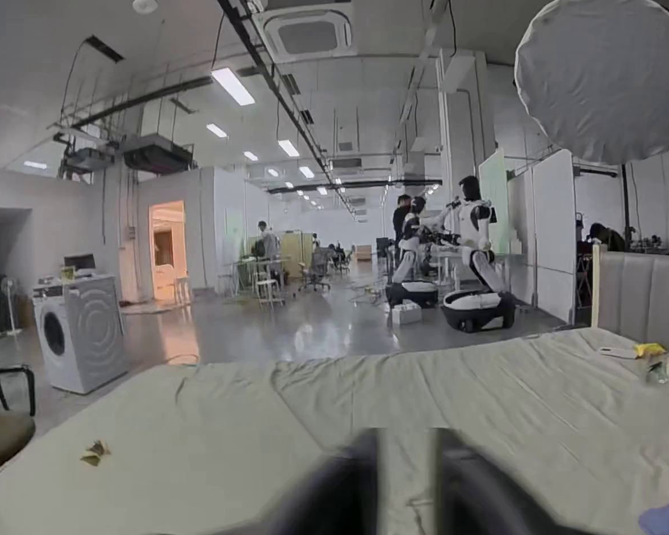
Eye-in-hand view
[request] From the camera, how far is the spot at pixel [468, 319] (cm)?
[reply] 281.4 cm.
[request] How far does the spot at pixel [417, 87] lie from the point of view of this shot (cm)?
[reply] 660.0 cm.
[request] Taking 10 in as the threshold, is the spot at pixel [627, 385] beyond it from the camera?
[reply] Yes.
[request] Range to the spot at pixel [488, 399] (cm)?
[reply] 71.2 cm.
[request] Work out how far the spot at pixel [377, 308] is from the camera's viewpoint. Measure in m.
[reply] 4.547 m.
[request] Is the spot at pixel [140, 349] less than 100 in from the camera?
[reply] No.
